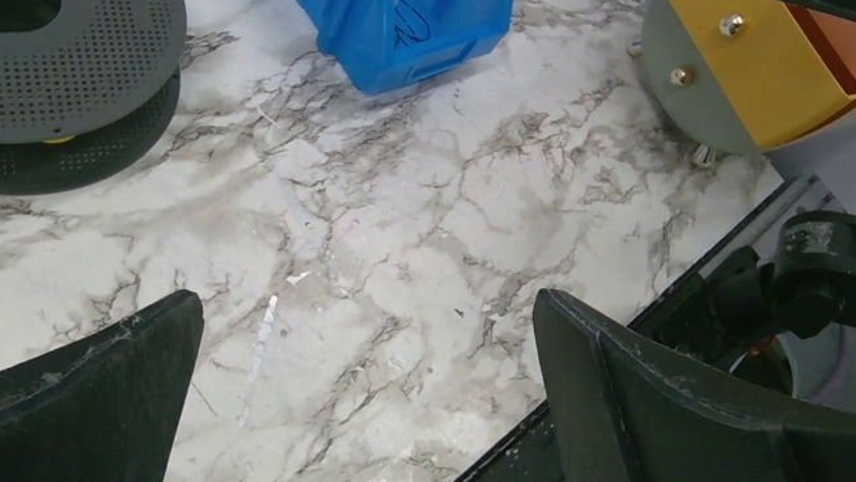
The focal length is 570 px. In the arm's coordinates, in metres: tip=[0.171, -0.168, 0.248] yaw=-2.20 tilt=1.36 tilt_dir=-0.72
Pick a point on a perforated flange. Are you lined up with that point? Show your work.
Perforated flange: pixel (35, 168)
Where the gripper would land if lowered straight down: (236, 425)
Gap right in the picture ≈ -0.144 m
Gap up in the picture ≈ 0.146 m
Picture right, in the arm's axes = (cos(yaw), sin(yaw)) = (cos(-2.20), sin(-2.20)) = (-0.589, -0.808)
Picture up, in the arm's axes = (-sin(yaw), cos(yaw)) = (0.808, -0.589)
Move = gap right · picture right + gap up · picture up = -0.144 · (-0.589, -0.808) + 0.146 · (0.808, -0.589) = (0.203, 0.030) m
Target = tip + move = (0.171, -0.168) + (0.203, 0.030) = (0.374, -0.138) m
Distance to move = √(0.203² + 0.030²) = 0.205 m
Lined up (within 0.02 m)? 0.205 ≥ 0.02, so no
